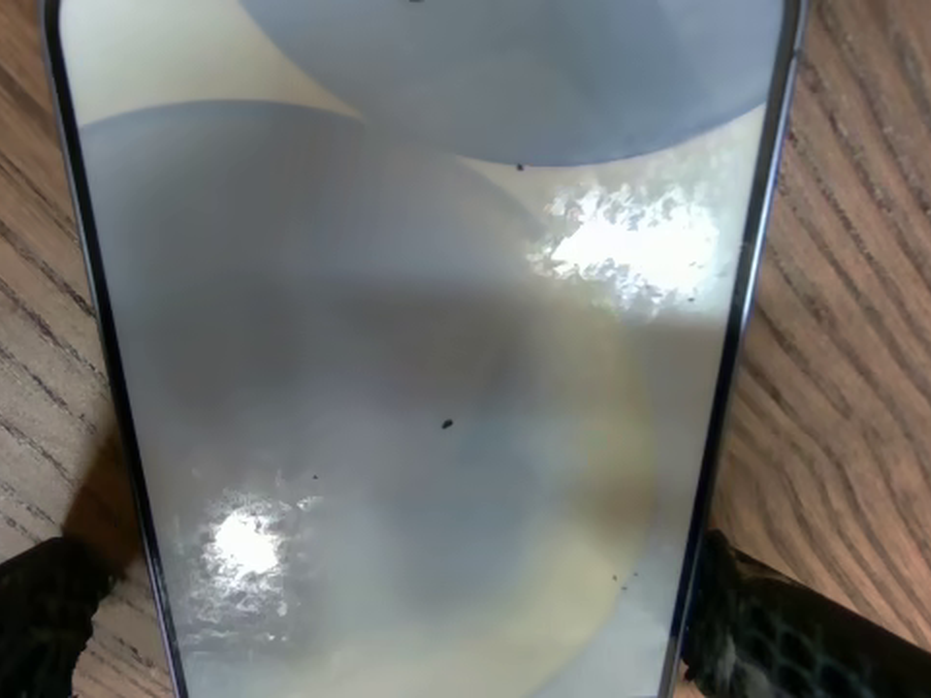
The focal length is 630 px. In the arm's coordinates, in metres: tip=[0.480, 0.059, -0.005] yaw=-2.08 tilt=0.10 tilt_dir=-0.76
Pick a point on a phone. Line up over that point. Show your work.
Phone: pixel (421, 194)
Where the gripper would land: (389, 572)
Offset right in the picture ≈ 0.004 m
Offset up in the picture ≈ 0.056 m
Picture right, in the arm's axes = (cos(yaw), sin(yaw)) = (cos(-2.08), sin(-2.08)) = (-0.487, -0.873)
Picture up, in the arm's axes = (-sin(yaw), cos(yaw)) = (0.873, -0.487)
Move = offset right × picture right + offset up × picture up = 0.004 × (-0.487, -0.873) + 0.056 × (0.873, -0.487) = (0.047, -0.031) m
Goal = tip + move = (0.480, 0.059) + (0.047, -0.031) = (0.527, 0.028) m
Length of the move = √(0.047² + (-0.031)²) = 0.056 m
Already lined up (within 0.02 m)? 0.056 ≥ 0.02, so no
